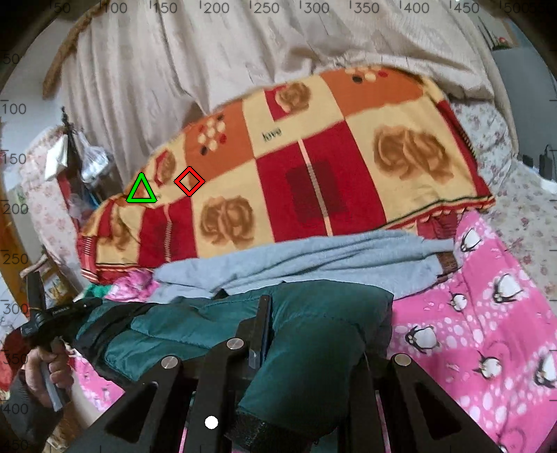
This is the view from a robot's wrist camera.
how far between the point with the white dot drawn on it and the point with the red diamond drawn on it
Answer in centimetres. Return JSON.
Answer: {"estimate_cm": 73.3}
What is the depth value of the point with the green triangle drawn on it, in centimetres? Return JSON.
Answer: {"estimate_cm": 76.2}
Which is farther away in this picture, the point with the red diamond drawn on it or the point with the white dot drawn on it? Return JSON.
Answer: {"estimate": "point with the red diamond drawn on it"}
